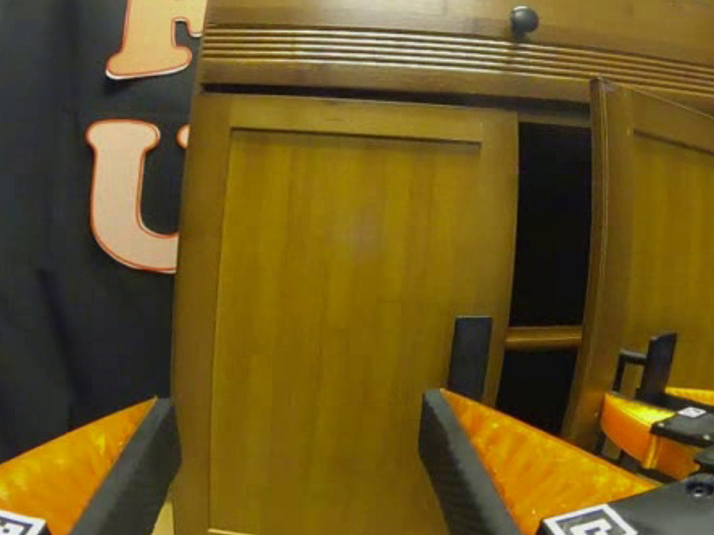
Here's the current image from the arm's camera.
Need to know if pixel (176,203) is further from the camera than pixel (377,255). Yes.
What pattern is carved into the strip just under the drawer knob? Horizontal grooves
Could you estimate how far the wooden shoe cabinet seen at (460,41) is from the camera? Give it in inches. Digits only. 15.9
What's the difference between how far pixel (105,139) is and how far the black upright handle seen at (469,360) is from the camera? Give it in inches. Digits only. 18.7
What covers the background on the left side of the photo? Black fabric with large letters
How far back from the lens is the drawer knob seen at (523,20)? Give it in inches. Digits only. 15.1
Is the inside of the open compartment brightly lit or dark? Dark
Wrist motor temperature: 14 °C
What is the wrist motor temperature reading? 14 °C
